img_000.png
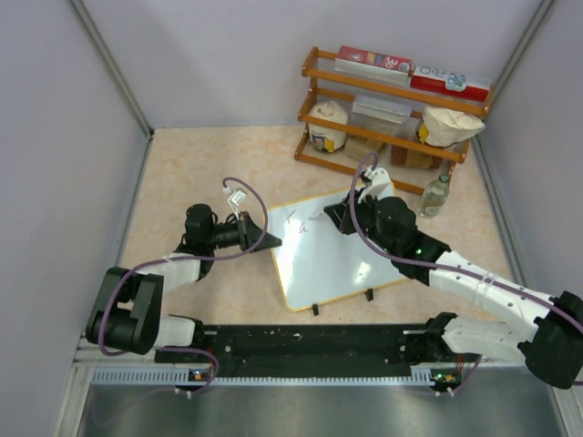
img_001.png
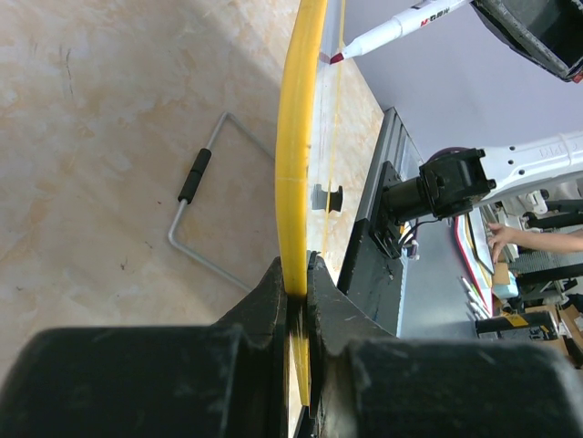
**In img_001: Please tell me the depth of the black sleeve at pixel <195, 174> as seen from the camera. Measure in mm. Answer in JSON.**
{"estimate_mm": 283}

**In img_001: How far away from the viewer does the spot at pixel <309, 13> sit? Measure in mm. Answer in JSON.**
{"estimate_mm": 73}

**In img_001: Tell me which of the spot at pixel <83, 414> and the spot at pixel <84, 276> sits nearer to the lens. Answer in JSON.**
{"estimate": "spot at pixel <83, 414>"}

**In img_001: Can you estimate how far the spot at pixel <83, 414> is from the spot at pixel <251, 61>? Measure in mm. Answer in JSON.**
{"estimate_mm": 420}

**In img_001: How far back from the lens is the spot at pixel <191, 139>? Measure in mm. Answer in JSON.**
{"estimate_mm": 296}

